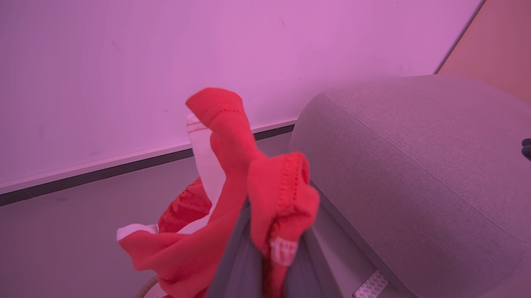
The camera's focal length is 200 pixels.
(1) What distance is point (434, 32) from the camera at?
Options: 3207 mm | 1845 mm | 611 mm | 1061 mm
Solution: 1061 mm
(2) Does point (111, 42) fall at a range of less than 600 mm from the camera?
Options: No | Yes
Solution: Yes
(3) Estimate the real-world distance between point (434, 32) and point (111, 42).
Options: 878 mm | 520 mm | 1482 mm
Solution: 1482 mm
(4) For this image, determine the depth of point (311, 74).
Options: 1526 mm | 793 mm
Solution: 793 mm
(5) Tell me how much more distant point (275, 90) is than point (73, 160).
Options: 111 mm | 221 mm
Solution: 221 mm
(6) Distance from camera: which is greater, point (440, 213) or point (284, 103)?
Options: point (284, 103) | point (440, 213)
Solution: point (284, 103)
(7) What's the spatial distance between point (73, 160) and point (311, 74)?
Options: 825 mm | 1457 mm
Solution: 825 mm
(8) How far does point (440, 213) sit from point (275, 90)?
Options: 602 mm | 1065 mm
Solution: 602 mm
